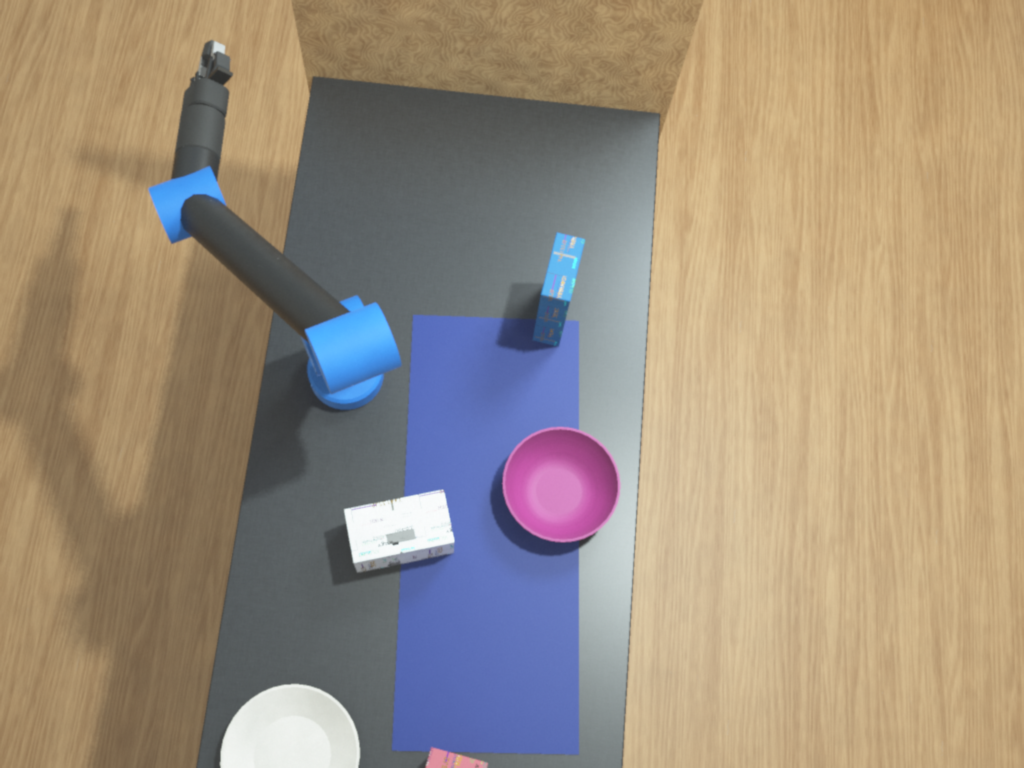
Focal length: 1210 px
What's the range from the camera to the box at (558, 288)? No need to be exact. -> Around 1.5 m
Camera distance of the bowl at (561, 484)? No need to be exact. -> Around 1.6 m
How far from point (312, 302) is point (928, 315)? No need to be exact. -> Around 1.5 m
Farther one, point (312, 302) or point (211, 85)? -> Point (211, 85)
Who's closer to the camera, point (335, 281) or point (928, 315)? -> Point (335, 281)
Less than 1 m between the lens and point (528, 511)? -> No
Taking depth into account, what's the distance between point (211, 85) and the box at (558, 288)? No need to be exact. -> Around 0.5 m
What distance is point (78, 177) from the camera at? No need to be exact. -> Around 2.4 m
